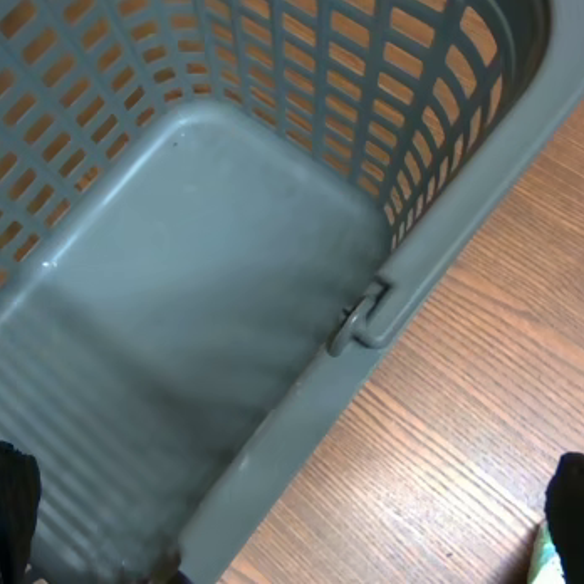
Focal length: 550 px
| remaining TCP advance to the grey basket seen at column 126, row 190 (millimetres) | 372 |
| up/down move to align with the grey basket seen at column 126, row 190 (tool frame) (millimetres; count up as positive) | -58 |
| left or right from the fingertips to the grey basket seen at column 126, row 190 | left |
